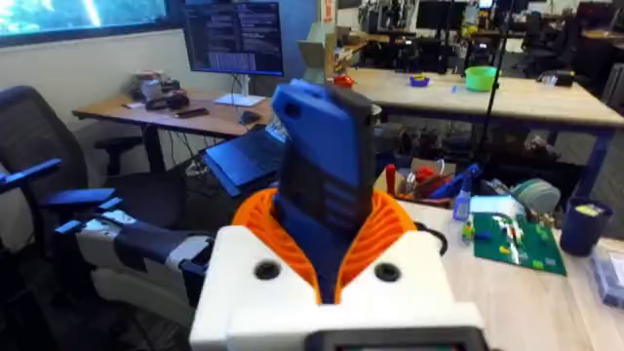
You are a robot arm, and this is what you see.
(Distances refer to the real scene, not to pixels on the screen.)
Query: How far are the point at (384, 132) and the point at (488, 188) from each other?
Result: 2.21 m
Query: What is the depth value of the point at (488, 188)?
Result: 1.10 m
Query: What is the depth value of the point at (142, 23)?
Result: 2.74 m
Query: The point at (128, 106) — depth?
Result: 2.23 m
Query: Camera distance of the point at (198, 94)?
Result: 2.47 m
